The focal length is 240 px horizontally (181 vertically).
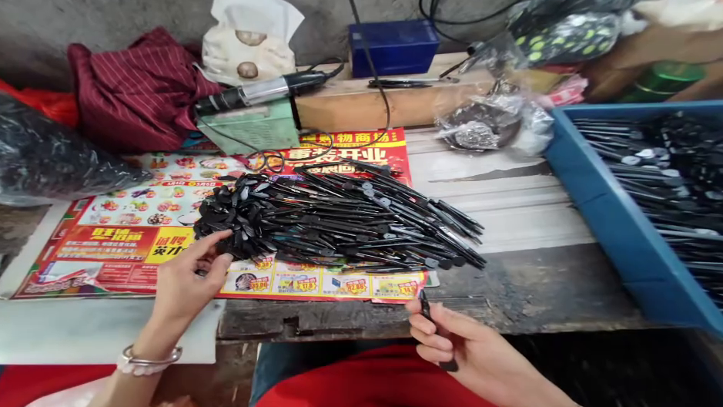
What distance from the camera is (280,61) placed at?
0.403 metres

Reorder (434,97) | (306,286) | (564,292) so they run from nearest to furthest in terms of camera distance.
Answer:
(306,286)
(564,292)
(434,97)

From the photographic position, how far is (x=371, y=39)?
1.322 ft

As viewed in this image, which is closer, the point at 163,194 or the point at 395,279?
the point at 395,279

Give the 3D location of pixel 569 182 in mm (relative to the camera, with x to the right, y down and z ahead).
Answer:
(323, -44, 438)

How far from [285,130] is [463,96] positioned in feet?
1.055

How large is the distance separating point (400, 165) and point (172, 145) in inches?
16.14

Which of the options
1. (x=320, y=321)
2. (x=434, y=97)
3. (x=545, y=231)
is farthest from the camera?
(x=434, y=97)

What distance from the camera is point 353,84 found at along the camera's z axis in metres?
0.432

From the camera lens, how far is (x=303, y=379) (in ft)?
1.103

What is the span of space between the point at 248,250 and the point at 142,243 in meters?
0.185

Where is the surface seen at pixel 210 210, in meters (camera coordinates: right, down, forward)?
(-0.251, 0.015, 0.368)

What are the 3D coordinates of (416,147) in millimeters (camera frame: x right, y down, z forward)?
(99, -139, 485)

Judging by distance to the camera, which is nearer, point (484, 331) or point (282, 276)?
point (484, 331)

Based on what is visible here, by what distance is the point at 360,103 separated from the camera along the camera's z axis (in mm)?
443

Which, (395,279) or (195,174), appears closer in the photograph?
(395,279)

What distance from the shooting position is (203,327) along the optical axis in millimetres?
275

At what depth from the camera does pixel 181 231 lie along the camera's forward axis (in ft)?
1.168

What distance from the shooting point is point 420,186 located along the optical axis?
44.3 cm

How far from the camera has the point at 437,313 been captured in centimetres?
26.1

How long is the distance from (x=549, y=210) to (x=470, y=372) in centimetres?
33.4

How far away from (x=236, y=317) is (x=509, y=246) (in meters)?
0.396

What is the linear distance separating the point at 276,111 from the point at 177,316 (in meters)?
0.396
